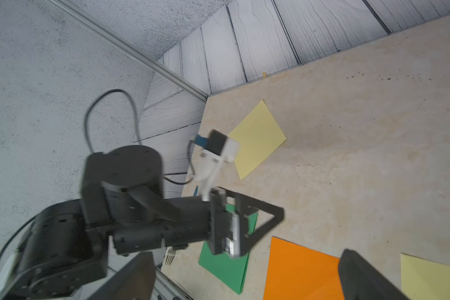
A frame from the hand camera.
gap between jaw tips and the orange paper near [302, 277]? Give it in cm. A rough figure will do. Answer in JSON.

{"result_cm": 40}

